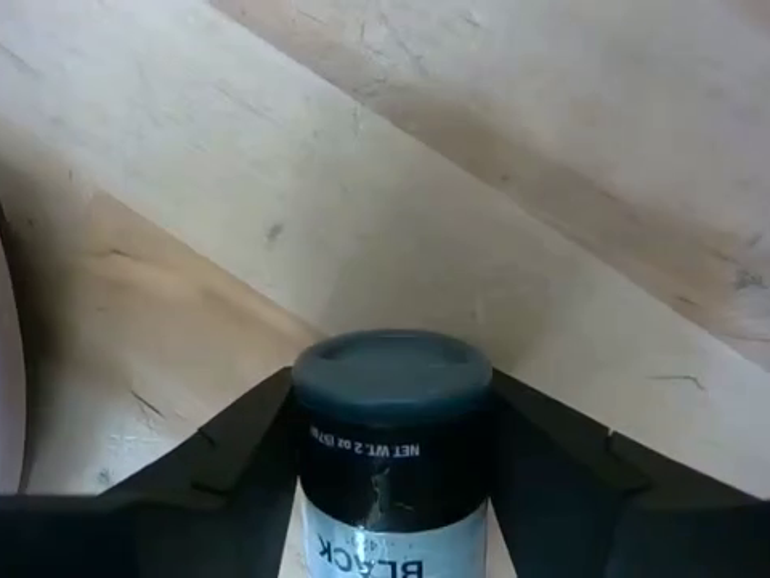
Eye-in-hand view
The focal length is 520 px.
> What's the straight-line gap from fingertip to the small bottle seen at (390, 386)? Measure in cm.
2.8 cm
